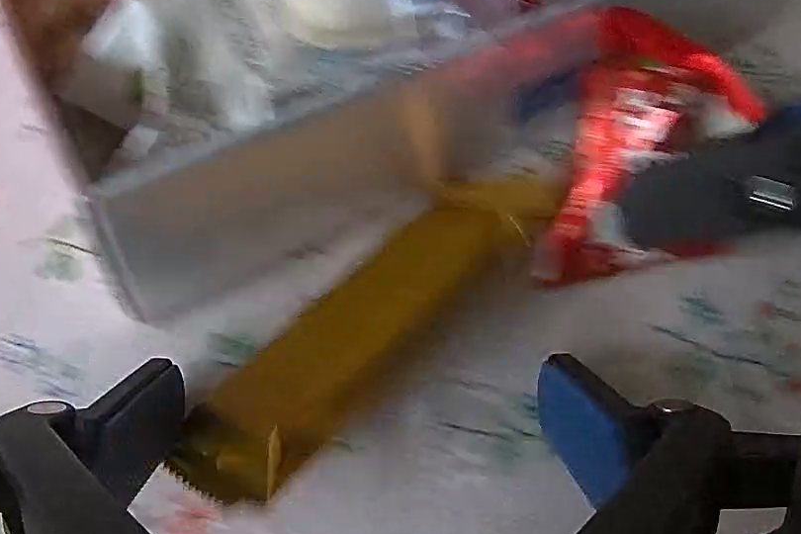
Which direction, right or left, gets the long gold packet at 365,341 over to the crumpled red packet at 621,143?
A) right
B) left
A

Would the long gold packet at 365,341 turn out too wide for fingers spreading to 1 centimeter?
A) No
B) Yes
B

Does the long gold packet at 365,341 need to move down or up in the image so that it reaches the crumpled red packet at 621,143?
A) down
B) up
B

